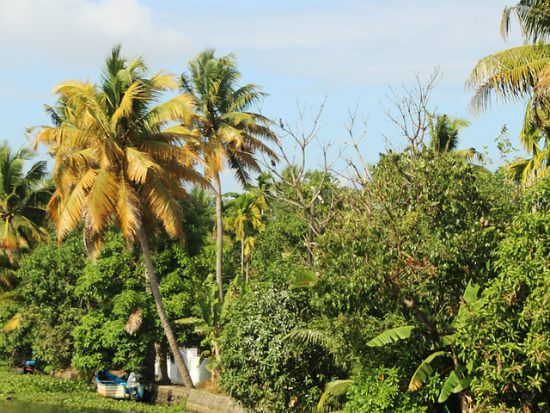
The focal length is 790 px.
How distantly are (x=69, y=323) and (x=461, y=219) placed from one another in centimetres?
2207

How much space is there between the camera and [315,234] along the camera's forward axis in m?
18.7

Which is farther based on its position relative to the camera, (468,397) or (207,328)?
(207,328)

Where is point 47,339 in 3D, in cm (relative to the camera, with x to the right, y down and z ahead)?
(-985, 575, 3370)

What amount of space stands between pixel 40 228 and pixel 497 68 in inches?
1135

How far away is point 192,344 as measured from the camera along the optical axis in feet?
105

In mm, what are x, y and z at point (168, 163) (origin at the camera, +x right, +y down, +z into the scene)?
(-3949, -1565, 29187)

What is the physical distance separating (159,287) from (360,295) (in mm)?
16375

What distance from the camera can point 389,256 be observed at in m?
15.4

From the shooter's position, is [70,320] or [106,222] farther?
[70,320]

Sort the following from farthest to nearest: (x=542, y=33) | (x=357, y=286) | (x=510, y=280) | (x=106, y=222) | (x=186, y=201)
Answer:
(x=186, y=201), (x=106, y=222), (x=542, y=33), (x=357, y=286), (x=510, y=280)

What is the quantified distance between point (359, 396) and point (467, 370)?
2656 mm

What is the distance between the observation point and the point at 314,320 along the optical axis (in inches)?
785

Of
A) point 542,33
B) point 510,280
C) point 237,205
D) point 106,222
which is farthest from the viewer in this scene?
point 237,205

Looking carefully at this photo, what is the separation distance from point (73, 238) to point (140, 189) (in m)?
7.58

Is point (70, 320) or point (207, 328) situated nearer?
point (207, 328)

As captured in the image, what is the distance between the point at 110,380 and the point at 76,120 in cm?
1022

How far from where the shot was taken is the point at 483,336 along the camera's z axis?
12.8 metres

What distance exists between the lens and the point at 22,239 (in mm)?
39876

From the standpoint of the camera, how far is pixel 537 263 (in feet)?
40.1

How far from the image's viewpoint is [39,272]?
33.3 meters

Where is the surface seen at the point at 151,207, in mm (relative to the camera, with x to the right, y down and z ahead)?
(-4390, 46, 28066)

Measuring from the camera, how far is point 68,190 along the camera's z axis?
29.4m
